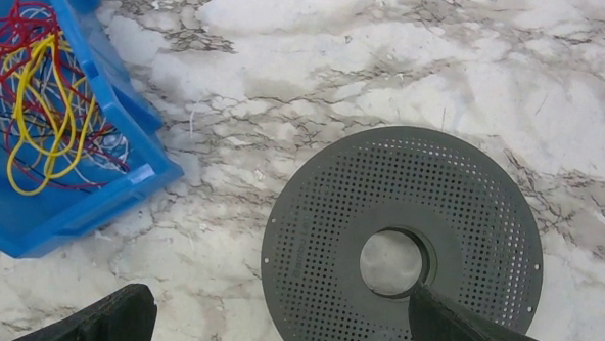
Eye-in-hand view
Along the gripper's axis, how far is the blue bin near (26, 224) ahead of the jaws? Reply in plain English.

In the gripper's forward direction, the gap from the tips to the blue bin measures 16.5 centimeters.

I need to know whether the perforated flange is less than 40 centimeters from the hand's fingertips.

yes

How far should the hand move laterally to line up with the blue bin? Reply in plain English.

To be in line with the blue bin, the fingertips should slide 22.0 centimeters left.

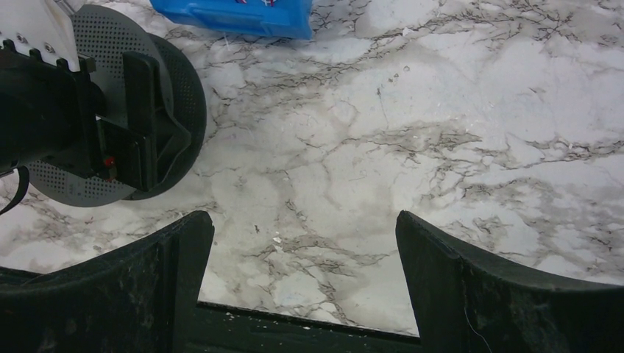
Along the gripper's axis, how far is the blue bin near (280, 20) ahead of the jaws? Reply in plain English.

In the gripper's forward direction, the gap from the tips to the blue bin measures 20.9 centimeters.

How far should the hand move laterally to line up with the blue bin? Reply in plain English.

To be in line with the blue bin, the fingertips should slide 2.4 centimeters left.

